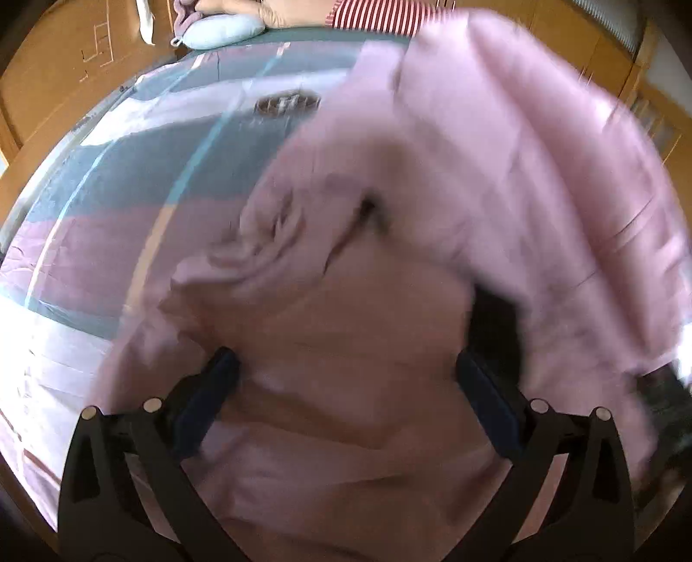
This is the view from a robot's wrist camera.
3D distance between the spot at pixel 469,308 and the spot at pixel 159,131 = 37.4cm.
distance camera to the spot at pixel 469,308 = 12.4cm.
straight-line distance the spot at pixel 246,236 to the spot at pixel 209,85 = 37.0cm.
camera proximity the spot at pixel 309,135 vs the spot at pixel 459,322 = The spot at pixel 459,322.
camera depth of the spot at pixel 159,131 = 23.5cm.
